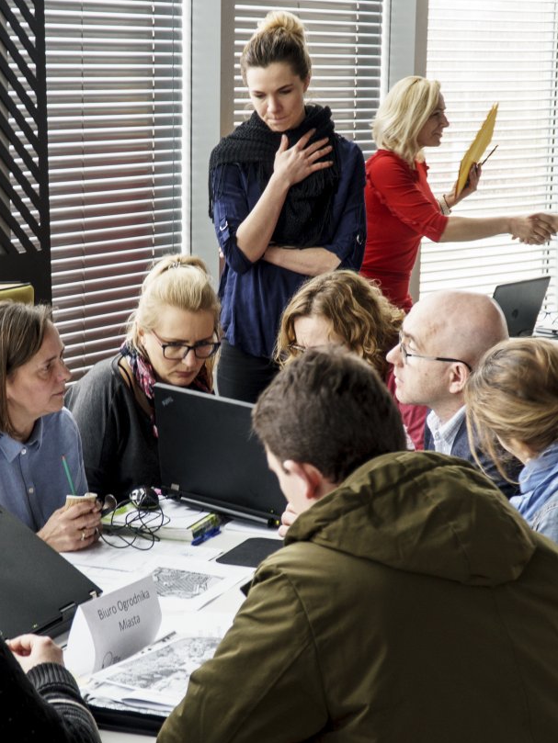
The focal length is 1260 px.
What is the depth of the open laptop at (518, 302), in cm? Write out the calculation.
Edges: (521, 280), (521, 336)
Actual size ≈ 24.6 cm
Size in pixels = 336 - 280 = 56 px
Distance from the camera = focal length · actual size / size in pixels = 1260 · 24.6 / 56 = 553.5 cm
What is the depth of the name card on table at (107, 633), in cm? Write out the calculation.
Edges: (64, 653), (161, 608)
Actual size ≈ 19.5 cm
Size in pixels = √((161 - 64)² + (653 - 608)²) = 107 px
Distance from the camera = focal length · actual size / size in pixels = 1260 · 19.5 / 107 = 229.6 cm
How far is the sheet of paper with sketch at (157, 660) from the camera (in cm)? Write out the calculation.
Edges: (105, 707), (233, 617)
Actual size ≈ 27.4 cm
Size in pixels = √((233 - 105)² + (707 - 617)²) = 156 px
Distance from the camera = focal length · actual size / size in pixels = 1260 · 27.4 / 156 = 221.3 cm
